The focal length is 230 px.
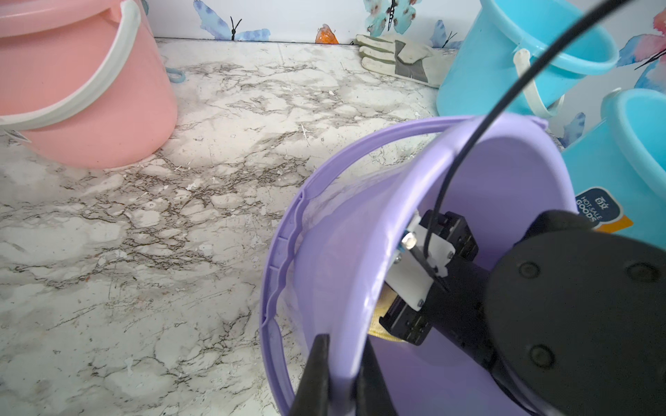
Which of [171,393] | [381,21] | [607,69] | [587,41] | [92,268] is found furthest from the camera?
[381,21]

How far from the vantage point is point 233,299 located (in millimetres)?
267

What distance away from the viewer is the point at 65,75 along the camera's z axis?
0.621 ft

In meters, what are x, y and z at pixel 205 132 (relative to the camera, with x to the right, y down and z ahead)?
(-0.198, -0.114, 0.354)

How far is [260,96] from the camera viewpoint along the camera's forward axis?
408 millimetres

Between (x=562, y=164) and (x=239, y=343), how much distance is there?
303mm

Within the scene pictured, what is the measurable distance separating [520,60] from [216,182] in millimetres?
435

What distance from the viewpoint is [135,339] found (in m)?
0.234

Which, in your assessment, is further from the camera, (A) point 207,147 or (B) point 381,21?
(B) point 381,21

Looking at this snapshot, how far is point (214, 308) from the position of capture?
0.849 feet

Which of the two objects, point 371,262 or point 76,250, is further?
point 76,250

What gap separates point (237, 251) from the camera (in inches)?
11.39

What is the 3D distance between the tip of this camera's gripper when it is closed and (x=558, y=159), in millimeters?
147

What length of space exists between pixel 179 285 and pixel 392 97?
1.545ft

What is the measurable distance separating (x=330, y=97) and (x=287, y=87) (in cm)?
8.1

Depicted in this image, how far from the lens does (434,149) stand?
0.085 metres

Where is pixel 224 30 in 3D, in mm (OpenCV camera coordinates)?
(-220, -336, 460)

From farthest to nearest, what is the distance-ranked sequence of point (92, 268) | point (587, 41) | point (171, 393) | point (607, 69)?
point (587, 41)
point (607, 69)
point (92, 268)
point (171, 393)

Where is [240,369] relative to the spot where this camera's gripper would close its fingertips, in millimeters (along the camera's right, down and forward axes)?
(-99, 102, 146)

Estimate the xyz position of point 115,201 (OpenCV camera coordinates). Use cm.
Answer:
(-27.1, -1.3, 28.6)

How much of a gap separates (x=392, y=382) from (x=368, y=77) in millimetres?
503

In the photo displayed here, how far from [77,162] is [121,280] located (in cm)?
13.8

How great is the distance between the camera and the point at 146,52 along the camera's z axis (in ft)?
0.808

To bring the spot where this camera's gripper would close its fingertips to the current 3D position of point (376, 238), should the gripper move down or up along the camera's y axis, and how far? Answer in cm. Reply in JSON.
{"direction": "up", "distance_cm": 4.3}

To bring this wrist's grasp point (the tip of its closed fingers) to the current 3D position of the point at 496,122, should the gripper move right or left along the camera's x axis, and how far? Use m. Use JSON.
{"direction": "right", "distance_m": 0.064}

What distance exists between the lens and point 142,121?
0.273m

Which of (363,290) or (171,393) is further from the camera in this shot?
(171,393)
